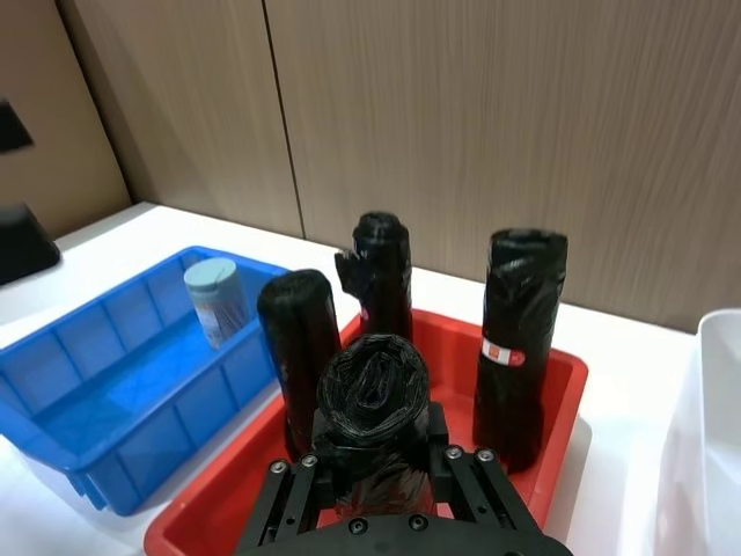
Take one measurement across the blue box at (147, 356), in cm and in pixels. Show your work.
Physical span: about 24.3 cm
Endpoints: (37, 460), (251, 259)
Apparent span = sqrt((251 - 37)^2 + (460 - 259)^2) = 294 px
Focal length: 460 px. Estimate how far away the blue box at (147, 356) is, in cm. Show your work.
Distance = focal length * physical span / apparent span = 460 * 24.3 / 294 = 38.0 cm
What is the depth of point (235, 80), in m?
0.571
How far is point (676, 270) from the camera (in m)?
0.410
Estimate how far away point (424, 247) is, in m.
0.549
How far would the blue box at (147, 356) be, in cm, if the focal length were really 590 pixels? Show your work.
Distance = focal length * physical span / apparent span = 590 * 24.3 / 294 = 48.8 cm
